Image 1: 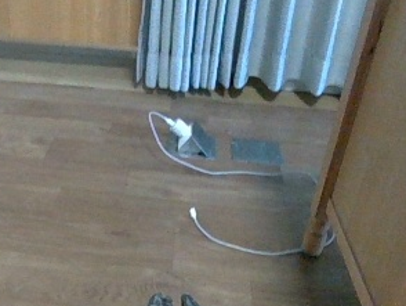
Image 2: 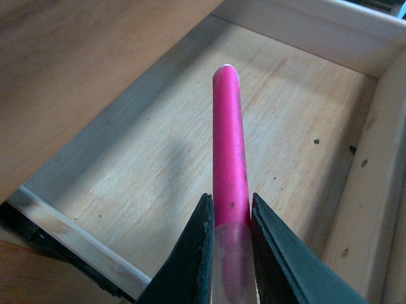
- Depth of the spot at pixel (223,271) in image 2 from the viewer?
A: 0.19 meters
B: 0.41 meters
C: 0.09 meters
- C
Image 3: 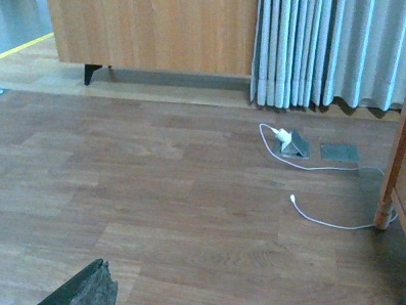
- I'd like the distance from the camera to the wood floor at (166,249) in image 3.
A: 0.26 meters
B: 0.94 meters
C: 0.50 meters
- B
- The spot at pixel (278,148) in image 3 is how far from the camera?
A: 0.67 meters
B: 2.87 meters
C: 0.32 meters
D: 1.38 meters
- D
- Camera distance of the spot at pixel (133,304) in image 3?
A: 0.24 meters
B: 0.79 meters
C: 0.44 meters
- B
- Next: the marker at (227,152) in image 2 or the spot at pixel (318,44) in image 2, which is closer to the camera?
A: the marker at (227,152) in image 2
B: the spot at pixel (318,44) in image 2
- A
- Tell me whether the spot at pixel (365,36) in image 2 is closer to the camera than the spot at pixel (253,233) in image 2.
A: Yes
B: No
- B
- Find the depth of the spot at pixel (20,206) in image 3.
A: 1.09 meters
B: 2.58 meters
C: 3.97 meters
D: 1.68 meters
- A
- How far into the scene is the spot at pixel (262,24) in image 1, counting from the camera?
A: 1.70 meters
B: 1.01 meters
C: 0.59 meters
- A
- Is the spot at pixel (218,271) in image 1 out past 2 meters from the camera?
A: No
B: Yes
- A
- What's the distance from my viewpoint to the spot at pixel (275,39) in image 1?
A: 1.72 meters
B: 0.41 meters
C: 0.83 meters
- A
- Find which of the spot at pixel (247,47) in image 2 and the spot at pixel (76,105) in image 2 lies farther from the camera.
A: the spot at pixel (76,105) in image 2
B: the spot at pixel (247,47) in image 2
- B
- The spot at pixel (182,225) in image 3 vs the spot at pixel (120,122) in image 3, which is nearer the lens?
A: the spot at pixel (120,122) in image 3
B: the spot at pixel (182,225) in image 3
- B
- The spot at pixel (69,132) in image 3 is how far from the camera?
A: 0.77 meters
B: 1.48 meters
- B
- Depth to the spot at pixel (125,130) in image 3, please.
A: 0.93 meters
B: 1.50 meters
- B
